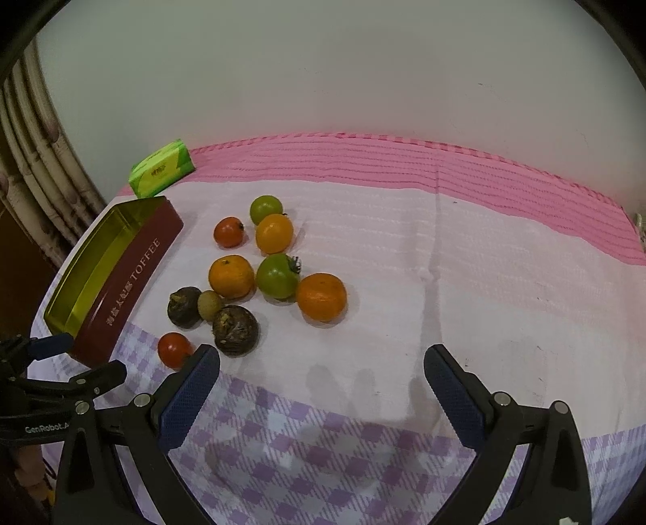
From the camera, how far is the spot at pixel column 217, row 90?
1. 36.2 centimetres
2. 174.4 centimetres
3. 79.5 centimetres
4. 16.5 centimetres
1
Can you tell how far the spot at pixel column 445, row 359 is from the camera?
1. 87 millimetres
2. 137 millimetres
1
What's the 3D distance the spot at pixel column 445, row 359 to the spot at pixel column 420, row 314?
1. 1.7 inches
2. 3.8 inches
2
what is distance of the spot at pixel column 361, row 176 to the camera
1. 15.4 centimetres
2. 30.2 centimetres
2
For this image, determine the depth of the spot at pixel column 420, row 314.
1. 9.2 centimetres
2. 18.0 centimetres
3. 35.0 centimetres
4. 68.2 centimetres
2
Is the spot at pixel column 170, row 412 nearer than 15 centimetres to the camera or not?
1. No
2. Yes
2
